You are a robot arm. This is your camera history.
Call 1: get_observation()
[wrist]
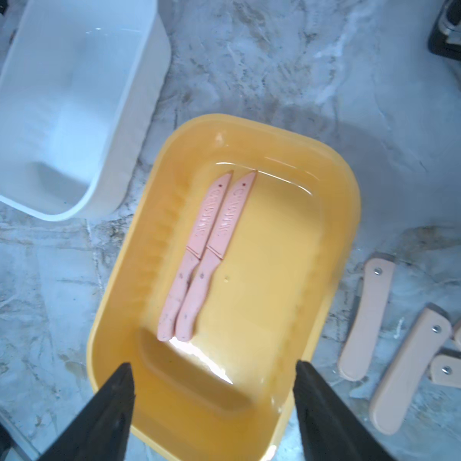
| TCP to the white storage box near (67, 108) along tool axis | 30 centimetres |
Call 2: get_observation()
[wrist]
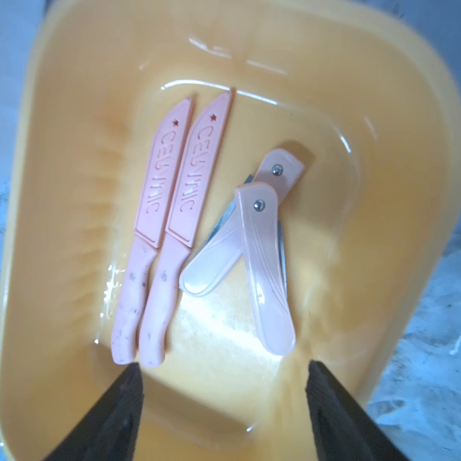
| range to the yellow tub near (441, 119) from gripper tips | 11 centimetres |
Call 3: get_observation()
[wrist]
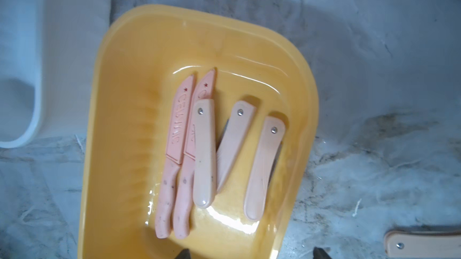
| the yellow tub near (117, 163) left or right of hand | left |
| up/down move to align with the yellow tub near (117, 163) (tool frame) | up 1 centimetre |
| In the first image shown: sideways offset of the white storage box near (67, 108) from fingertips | left 19 centimetres |
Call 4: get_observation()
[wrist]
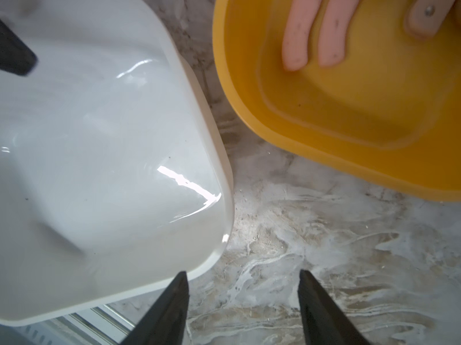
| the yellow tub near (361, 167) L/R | right |
